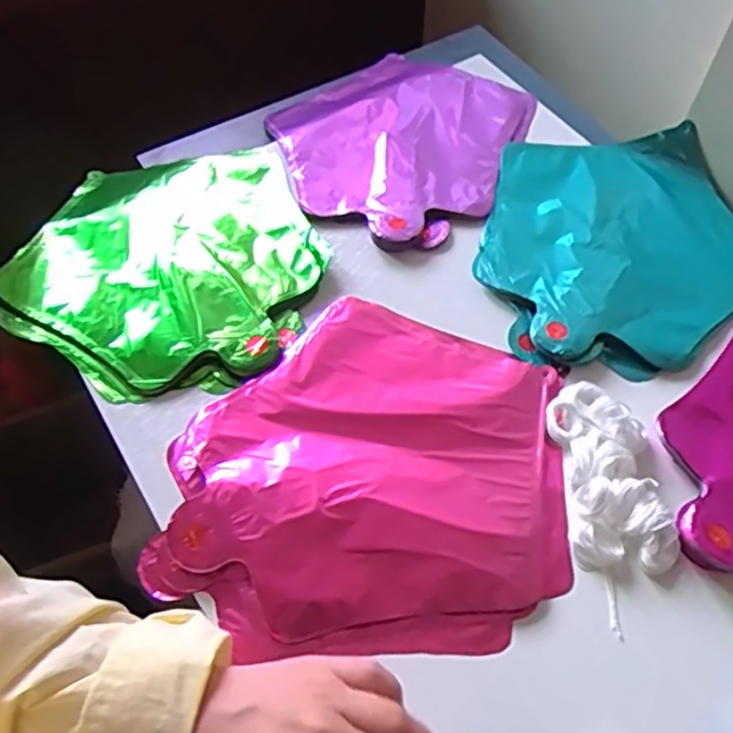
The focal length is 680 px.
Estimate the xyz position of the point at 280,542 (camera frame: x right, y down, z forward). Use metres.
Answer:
(-0.053, 0.107, 0.412)

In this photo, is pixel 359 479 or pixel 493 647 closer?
pixel 493 647

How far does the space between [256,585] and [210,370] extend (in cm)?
16.2

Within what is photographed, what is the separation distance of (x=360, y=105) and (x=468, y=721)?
53.6 centimetres

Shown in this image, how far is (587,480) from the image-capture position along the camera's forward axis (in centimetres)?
43.3

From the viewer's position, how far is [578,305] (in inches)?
20.11

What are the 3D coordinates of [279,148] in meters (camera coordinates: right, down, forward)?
(-0.081, -0.203, 0.631)

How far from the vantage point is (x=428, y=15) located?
101.5cm

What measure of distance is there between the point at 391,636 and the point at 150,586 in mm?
151

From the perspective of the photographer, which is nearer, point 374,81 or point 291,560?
point 291,560

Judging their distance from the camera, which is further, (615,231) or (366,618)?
(615,231)

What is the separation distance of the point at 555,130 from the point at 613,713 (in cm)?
51.6

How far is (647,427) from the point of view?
458 millimetres

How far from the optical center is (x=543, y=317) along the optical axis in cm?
50.2

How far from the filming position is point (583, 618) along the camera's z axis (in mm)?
402

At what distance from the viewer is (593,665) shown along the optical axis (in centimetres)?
38.9

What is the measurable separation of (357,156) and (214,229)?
148mm

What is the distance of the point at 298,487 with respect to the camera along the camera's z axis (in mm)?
431

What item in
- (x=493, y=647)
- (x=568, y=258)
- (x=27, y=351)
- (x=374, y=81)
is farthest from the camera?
(x=27, y=351)

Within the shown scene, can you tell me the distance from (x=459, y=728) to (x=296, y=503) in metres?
0.157

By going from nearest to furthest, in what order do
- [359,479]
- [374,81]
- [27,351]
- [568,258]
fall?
1. [359,479]
2. [568,258]
3. [374,81]
4. [27,351]

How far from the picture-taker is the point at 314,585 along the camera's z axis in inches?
15.87

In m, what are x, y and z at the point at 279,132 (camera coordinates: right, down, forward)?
(-0.083, -0.224, 0.646)
